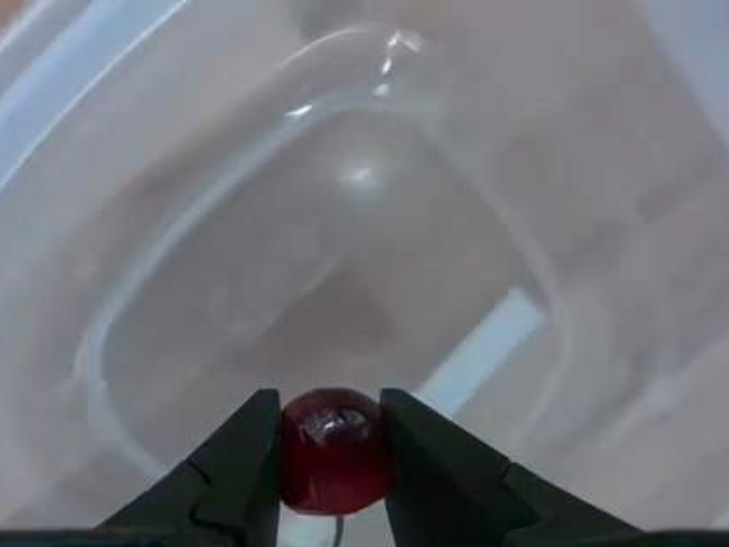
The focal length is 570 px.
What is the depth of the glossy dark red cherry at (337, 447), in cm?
9.4
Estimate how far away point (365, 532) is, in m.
0.15
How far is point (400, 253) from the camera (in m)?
0.13
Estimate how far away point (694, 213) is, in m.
0.15
